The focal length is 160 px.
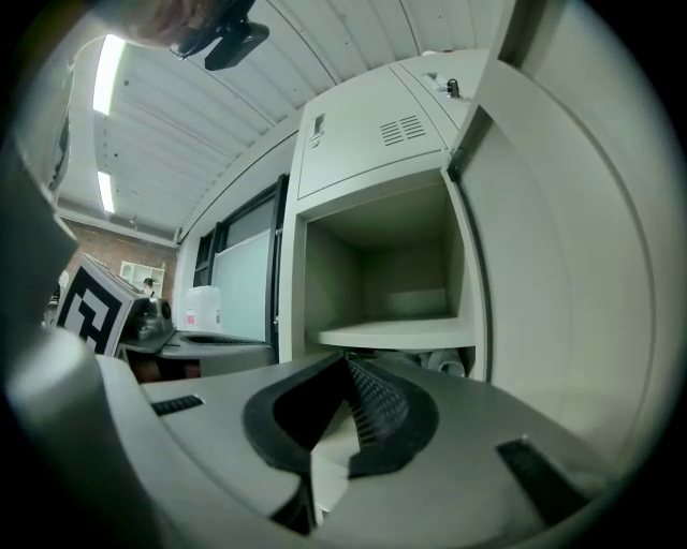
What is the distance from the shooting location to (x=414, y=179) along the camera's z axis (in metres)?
0.191

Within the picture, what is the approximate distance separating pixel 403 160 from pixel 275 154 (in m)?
1.606

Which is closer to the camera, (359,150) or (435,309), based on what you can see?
(359,150)

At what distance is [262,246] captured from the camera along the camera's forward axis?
151.3 centimetres

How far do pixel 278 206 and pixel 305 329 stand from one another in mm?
1429

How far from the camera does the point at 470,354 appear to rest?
207 mm

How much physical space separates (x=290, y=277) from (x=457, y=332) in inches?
10.00

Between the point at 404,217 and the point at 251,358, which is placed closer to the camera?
the point at 251,358

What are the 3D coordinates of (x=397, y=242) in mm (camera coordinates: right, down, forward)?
(172, -94, 506)

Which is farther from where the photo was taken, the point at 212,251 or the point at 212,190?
the point at 212,251

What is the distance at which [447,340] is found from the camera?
0.181 meters

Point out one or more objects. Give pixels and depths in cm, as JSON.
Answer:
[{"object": "open locker", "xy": [403, 266], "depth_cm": 56.1}]

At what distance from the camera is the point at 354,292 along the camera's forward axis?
525 mm

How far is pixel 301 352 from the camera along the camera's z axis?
23.8 cm

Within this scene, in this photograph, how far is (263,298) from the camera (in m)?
1.370

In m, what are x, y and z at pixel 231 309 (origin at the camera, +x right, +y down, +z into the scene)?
(-1.307, 0.433, 1.629)

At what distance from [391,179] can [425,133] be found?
0.329ft

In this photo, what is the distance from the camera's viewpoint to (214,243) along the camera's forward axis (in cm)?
211.1
